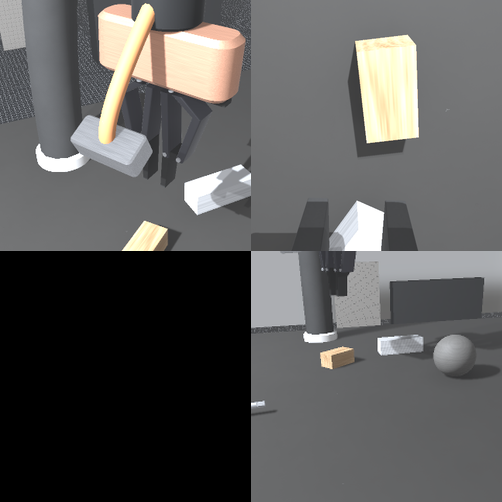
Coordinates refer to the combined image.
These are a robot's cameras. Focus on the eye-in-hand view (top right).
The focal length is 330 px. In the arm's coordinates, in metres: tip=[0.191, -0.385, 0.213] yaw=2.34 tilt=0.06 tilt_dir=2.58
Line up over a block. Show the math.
Block: at (388, 87)
Where the gripper would land: (349, 78)
Offset right in the picture ≈ 0.022 m
Offset up in the picture ≈ 0.004 m
Picture right, in the arm's axes = (cos(yaw), sin(yaw)) = (cos(2.34), sin(2.34)) = (-0.696, 0.718)
Picture up, in the arm's axes = (-sin(yaw), cos(yaw)) = (-0.718, -0.696)
Move = offset right * picture right + offset up * picture up = 0.022 * (-0.696, 0.718) + 0.004 * (-0.718, -0.696) = (-0.018, 0.013) m
Goal = tip + move = (0.191, -0.385) + (-0.018, 0.013) = (0.173, -0.372) m
Length of the move = sqrt((-0.018)^2 + 0.013^2) = 0.022 m
Already lined up (within 0.02 m)? 0.022 >= 0.02, so no
